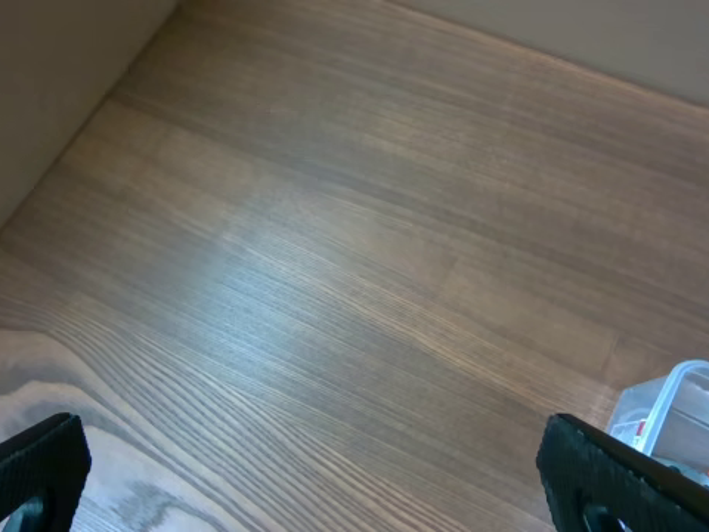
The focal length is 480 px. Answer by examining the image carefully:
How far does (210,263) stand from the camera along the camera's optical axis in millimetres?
497

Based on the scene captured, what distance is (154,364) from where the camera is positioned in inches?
18.25

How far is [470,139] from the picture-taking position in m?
0.539

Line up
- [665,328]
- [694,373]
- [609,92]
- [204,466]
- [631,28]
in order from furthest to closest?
[609,92]
[631,28]
[665,328]
[204,466]
[694,373]

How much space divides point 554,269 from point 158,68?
52.0 centimetres

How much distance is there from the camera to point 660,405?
353 mm

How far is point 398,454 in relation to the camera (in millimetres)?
433

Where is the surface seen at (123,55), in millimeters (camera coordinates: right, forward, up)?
(-285, 568, 259)

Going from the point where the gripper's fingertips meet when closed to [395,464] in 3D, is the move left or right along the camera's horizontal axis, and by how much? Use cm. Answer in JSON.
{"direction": "right", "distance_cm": 4.4}

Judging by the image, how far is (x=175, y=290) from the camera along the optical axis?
48.8 cm

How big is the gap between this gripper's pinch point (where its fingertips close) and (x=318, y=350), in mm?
374

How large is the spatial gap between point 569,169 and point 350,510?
405 millimetres

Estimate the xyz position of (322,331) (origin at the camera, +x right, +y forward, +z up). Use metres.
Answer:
(-0.032, 0.471, -0.065)

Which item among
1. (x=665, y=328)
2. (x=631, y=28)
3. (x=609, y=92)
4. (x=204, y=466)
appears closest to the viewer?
(x=204, y=466)

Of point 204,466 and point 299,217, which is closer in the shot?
point 204,466

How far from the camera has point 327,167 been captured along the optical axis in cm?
53.2

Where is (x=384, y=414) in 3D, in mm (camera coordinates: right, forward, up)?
(27, 444, -137)

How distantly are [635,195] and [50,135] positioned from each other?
0.638 meters

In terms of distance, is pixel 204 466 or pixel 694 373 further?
pixel 204 466

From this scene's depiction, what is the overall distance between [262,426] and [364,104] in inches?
14.58

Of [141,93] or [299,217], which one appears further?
[141,93]

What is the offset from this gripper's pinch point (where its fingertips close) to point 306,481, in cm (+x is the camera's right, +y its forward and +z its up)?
(-3.6, 33.1, -15.9)

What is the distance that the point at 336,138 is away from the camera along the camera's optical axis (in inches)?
21.46

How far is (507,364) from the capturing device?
1.501ft

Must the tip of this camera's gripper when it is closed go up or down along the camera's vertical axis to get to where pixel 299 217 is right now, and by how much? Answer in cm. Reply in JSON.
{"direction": "up", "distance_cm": 8.5}

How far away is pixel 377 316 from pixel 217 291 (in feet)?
0.542

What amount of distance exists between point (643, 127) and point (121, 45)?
605 mm
